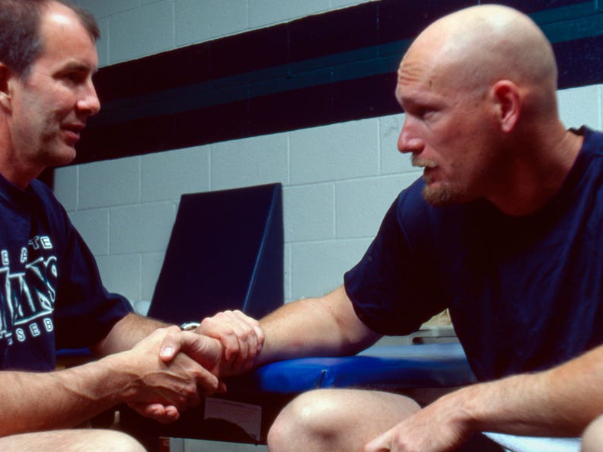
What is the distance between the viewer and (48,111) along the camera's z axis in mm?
1657

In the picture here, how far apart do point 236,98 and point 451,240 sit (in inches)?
68.0

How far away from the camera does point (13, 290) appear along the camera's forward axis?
60.1 inches

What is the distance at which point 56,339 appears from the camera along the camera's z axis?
1887 mm

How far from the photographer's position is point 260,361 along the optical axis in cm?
169

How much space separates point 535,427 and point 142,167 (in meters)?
2.50

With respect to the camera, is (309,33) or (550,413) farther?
(309,33)

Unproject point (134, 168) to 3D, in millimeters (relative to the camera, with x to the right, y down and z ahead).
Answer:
(-696, -241, 3515)

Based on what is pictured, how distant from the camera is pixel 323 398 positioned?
4.96 feet

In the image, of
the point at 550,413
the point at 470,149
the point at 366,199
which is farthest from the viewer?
the point at 366,199

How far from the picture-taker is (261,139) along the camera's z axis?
10.1ft

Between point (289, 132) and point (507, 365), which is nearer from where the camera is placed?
point (507, 365)

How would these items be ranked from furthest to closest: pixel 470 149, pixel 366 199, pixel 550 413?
pixel 366 199, pixel 470 149, pixel 550 413

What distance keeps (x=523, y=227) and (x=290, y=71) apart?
1652 millimetres

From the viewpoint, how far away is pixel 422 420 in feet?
4.40

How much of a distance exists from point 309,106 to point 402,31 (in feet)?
1.41

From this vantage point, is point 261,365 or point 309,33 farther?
point 309,33

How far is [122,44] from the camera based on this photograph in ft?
11.9

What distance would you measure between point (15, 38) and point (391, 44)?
141 cm

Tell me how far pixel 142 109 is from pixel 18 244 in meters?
2.01

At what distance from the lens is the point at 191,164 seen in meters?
3.31

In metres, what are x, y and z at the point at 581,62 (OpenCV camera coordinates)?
(0.78, -0.46, 2.38)

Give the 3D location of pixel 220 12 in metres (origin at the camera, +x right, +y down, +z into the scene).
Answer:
(-0.31, -0.82, 3.26)
